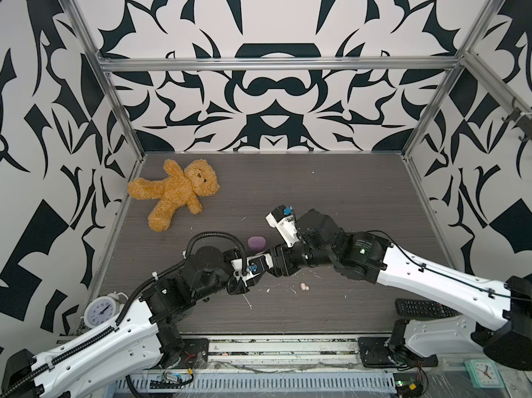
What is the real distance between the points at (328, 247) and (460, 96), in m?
0.887
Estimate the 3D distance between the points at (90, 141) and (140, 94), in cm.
25.7
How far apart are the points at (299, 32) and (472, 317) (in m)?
0.851
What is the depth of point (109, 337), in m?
0.473
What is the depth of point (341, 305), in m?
0.848
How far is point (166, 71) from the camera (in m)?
0.989
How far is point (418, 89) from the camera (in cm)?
105.0
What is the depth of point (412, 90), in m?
1.056
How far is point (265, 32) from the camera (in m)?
0.896
